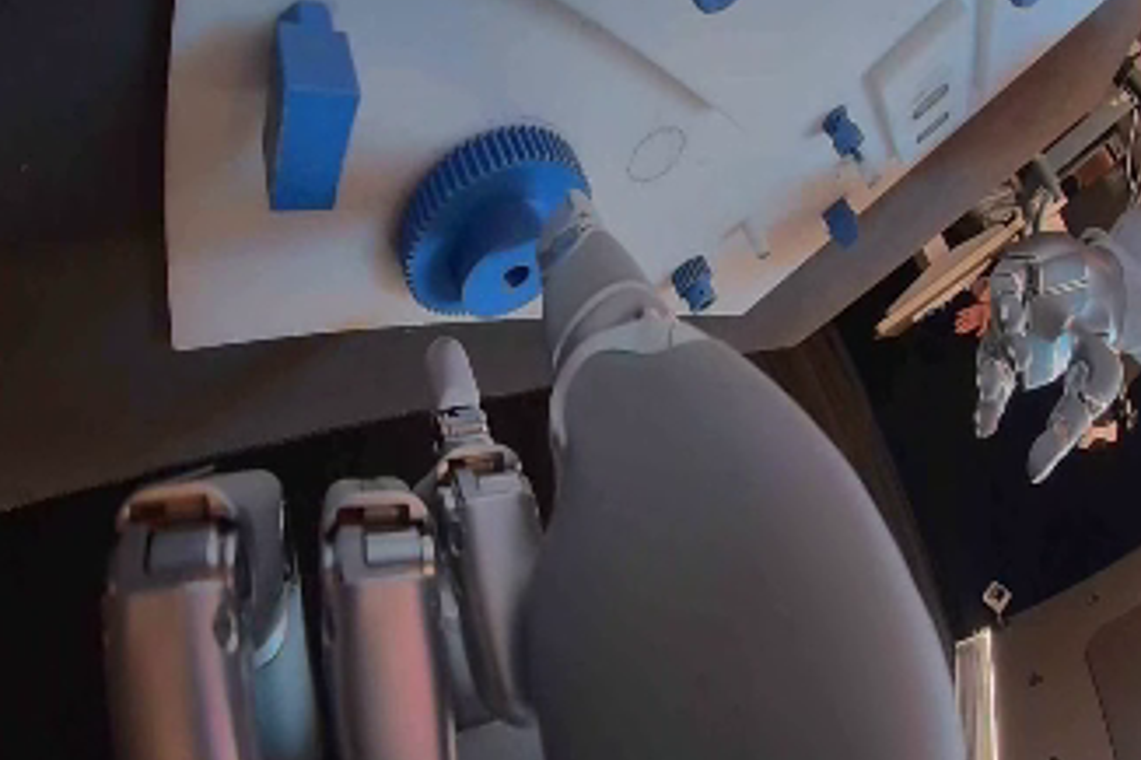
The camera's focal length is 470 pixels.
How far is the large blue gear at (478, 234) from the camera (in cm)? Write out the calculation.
Physical span ≈ 5.3 cm
Edges: (442, 310), (530, 128)
Apparent span = sqrt((530 - 442)^2 + (310 - 128)^2) = 202 px
Distance = focal length * physical span / apparent span = 470 * 5.3 / 202 = 12.3 cm
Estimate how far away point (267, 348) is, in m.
0.15
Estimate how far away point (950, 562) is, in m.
2.18
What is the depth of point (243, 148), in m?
0.08
